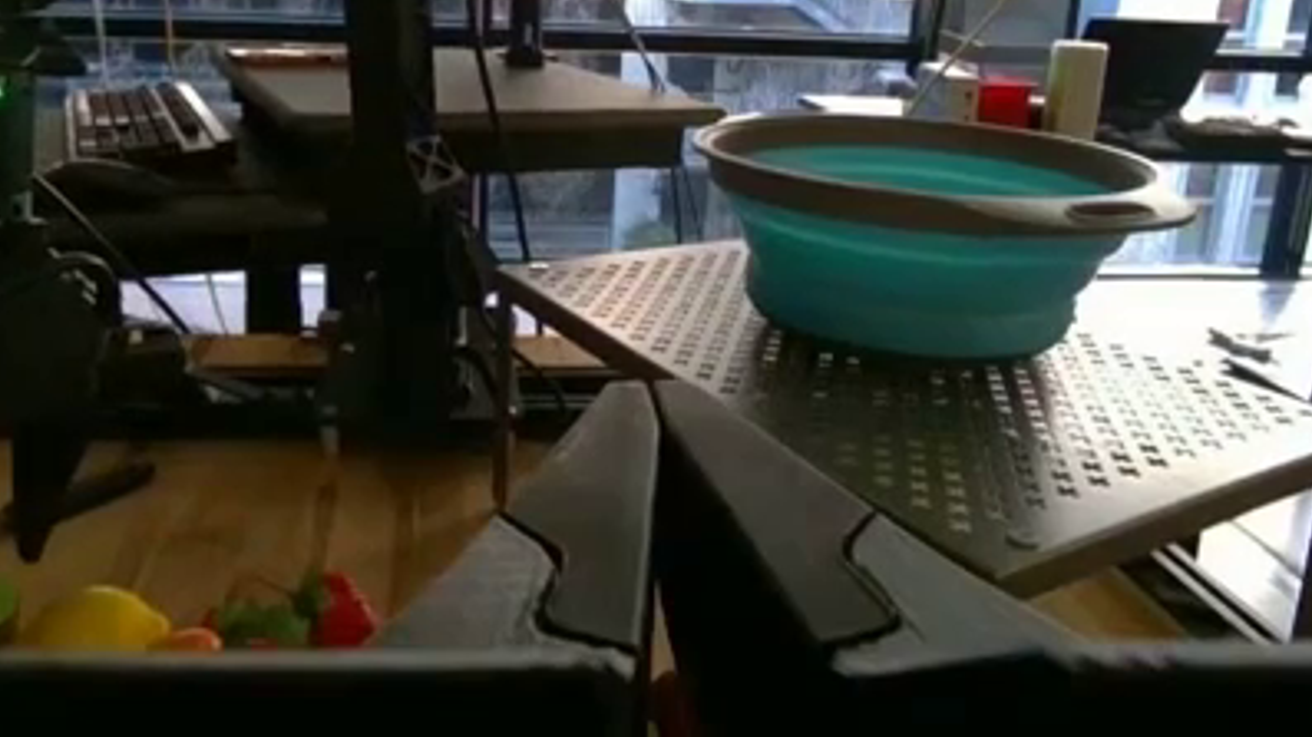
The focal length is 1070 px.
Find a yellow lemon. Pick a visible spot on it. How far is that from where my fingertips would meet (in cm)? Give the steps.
Where the fingertips would meet: at (666, 414), depth ≈ 10.9 cm
Yellow lemon: at (97, 619), depth ≈ 41.3 cm
Forward = object depth - fingertip depth = 41.3 - 10.9 = 30.4 cm
Right of the fingertips ≈ -19.1 cm
Down from the fingertips ≈ 13.2 cm
Straight-line distance = √(forward² + right² + down²) = √(30.4² + (-19.1)² + 13.2²) = 38.3 cm
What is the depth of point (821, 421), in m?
0.384
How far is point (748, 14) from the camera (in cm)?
348.6
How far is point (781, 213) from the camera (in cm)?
42.0
